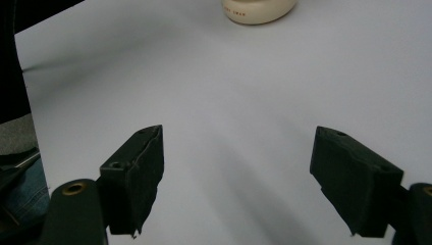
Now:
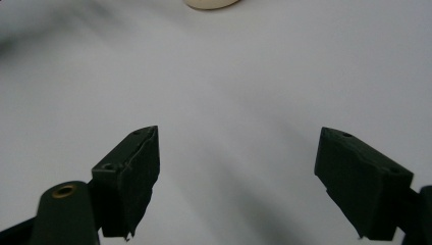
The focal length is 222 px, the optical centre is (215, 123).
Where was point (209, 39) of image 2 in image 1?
[251, 54]
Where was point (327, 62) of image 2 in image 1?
[376, 86]
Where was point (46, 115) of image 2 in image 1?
[94, 118]
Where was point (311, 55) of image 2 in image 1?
[358, 78]
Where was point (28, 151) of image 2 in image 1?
[77, 151]
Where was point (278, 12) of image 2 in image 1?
[323, 31]
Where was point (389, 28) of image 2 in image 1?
out of view
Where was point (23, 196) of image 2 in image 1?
hidden
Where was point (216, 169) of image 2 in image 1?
[255, 188]
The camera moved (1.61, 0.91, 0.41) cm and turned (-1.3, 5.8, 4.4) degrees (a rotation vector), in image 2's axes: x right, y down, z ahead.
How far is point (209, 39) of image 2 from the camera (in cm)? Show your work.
Same point in image 1: (251, 54)
Lens distortion: small
With the camera's turn undone = (251, 54) rotated by (1.3, -5.8, -4.4) degrees = (223, 47)
Disparity in x = 223 - 209 = 14 px
Pixels from centre = 223 - 215 = 8 px
Depth = (focal length × move right - pixels from centre × move ahead) / disparity = (222 × 1.61 - 8 × 0.41) / 14 = (357.42 - 3.28) / 14 = 354.14 / 14 = 25.3 cm
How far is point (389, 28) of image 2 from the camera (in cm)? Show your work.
Same point in image 1: out of view, so can't triangulate
Depth by eye ≈ 21.1 cm
